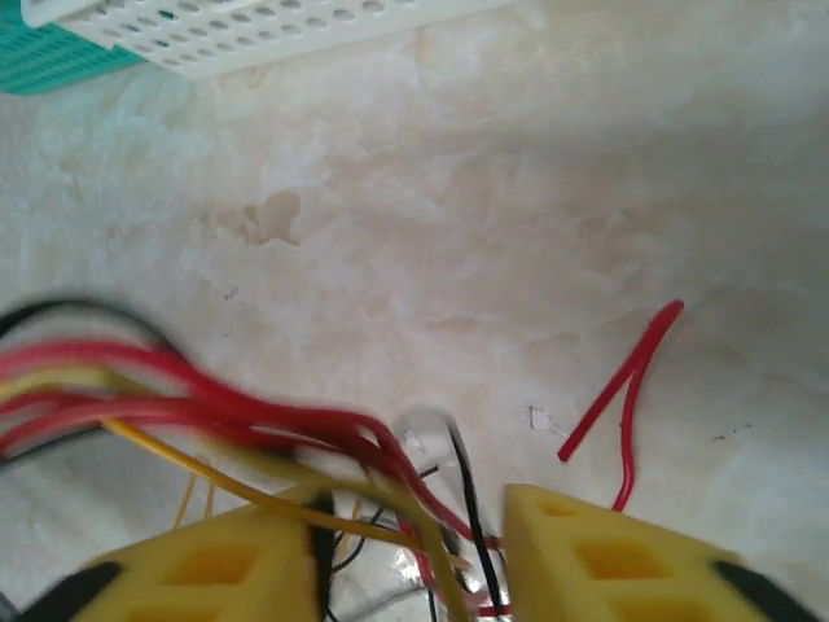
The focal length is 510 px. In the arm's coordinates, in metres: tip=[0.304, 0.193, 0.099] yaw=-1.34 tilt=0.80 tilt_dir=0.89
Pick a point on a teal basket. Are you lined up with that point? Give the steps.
Teal basket: pixel (44, 58)
Where the gripper would land if it went straight down: (560, 457)
Offset right in the picture: about -0.289 m
Offset up in the picture: about 0.225 m
Picture right, in the arm's axes = (cos(yaw), sin(yaw)) = (cos(-1.34), sin(-1.34)) = (0.229, -0.973)
Picture up, in the arm's axes = (-sin(yaw), cos(yaw)) = (0.973, 0.229)
Move = offset right * picture right + offset up * picture up = -0.289 * (0.229, -0.973) + 0.225 * (0.973, 0.229) = (0.153, 0.333) m
Goal = tip + move = (0.304, 0.193) + (0.153, 0.333) = (0.457, 0.526) m
Distance to move = sqrt(0.153^2 + 0.333^2) = 0.366 m
Lined up (within 0.02 m)? 0.366 >= 0.02, so no
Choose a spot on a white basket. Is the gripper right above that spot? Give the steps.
White basket: pixel (194, 38)
Where the gripper would land if it went straight down: (560, 457)
Offset right in the picture: about -0.149 m
Offset up in the picture: about 0.186 m
Picture right, in the arm's axes = (cos(yaw), sin(yaw)) = (cos(-1.34), sin(-1.34)) = (0.229, -0.973)
Picture up, in the arm's axes = (-sin(yaw), cos(yaw)) = (0.973, 0.229)
Move = offset right * picture right + offset up * picture up = -0.149 * (0.229, -0.973) + 0.186 * (0.973, 0.229) = (0.147, 0.188) m
Goal = tip + move = (0.304, 0.193) + (0.147, 0.188) = (0.451, 0.381) m
Distance to move = sqrt(0.147^2 + 0.188^2) = 0.239 m
Lined up (within 0.02 m)? 0.239 >= 0.02, so no
